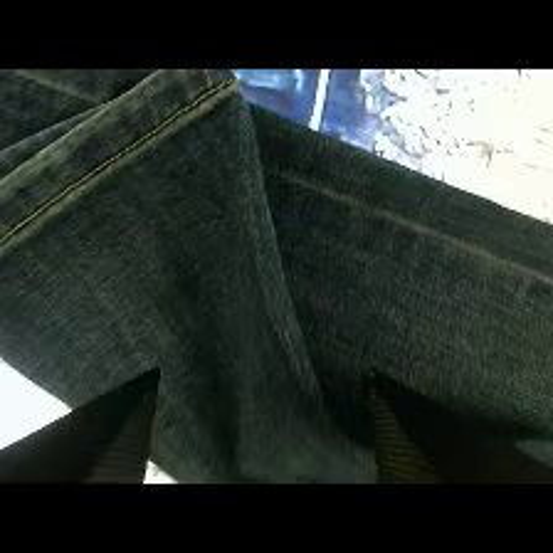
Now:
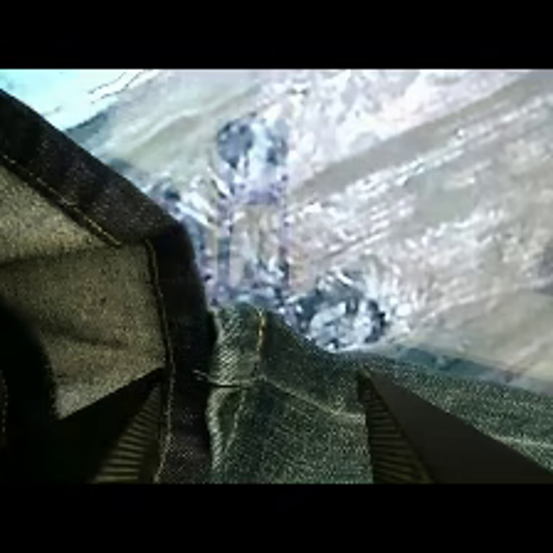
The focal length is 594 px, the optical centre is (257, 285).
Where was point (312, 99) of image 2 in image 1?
out of view
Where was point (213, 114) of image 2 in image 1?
out of view
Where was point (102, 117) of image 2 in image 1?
out of view
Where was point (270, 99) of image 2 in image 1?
out of view
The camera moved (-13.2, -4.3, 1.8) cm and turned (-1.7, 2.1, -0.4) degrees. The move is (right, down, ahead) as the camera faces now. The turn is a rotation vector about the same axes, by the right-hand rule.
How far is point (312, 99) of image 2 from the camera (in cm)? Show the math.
Same point in image 1: out of view, so can't triangulate
Depth ~ 18.7 cm
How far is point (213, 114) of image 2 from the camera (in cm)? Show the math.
Same point in image 1: out of view, so can't triangulate
Depth ~ 18.7 cm
